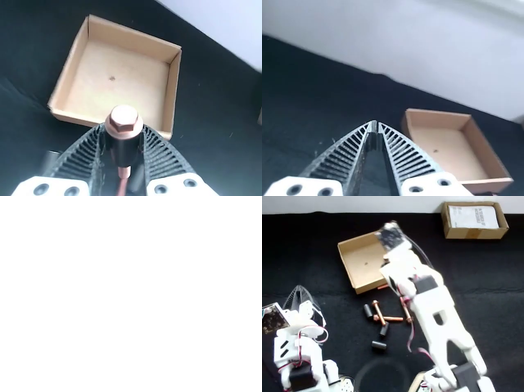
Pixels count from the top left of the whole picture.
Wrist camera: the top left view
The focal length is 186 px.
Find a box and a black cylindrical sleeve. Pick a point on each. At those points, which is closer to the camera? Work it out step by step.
Box: at (118, 81), depth ≈ 29.6 cm
Black cylindrical sleeve: at (121, 148), depth ≈ 11.8 cm
Comparison: 11.8 < 29.6
Closer: black cylindrical sleeve
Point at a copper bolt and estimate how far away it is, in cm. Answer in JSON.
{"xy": [124, 117], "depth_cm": 11.1}
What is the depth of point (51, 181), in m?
0.075
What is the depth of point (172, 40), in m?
0.356
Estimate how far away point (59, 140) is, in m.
0.252
